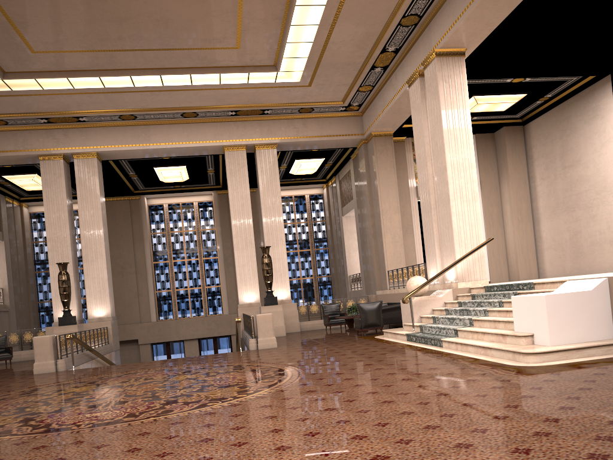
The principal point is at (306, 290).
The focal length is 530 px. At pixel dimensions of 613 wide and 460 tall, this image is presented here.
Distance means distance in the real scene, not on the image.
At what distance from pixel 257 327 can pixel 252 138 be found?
7872 millimetres

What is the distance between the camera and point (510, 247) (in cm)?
1861

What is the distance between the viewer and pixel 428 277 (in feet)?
44.1

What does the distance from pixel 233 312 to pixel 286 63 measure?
41.2 ft

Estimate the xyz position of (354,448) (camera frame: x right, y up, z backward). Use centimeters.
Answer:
(33, -109, -365)

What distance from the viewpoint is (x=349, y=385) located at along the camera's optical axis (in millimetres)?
6201

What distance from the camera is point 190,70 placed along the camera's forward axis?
14.0m

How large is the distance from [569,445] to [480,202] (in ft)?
55.1

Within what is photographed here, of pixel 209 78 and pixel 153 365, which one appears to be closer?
pixel 153 365

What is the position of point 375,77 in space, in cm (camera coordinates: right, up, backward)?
(200, 615, -1525)

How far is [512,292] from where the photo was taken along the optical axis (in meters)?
9.48

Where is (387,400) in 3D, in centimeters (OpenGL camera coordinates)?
(79, -107, -514)

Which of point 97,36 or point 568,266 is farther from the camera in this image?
point 568,266

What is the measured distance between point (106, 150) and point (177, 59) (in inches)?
186

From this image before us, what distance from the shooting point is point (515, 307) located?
24.6 feet

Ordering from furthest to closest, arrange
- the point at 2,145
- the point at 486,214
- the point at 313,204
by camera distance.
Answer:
the point at 313,204, the point at 486,214, the point at 2,145

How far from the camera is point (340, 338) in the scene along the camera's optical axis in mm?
13192

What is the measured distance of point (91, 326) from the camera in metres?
16.4

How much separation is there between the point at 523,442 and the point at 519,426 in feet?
1.32

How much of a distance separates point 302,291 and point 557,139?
41.5ft

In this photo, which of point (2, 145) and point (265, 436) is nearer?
point (265, 436)

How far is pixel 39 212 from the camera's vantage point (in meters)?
23.5

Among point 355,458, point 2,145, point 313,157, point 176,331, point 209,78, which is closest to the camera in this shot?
point 355,458
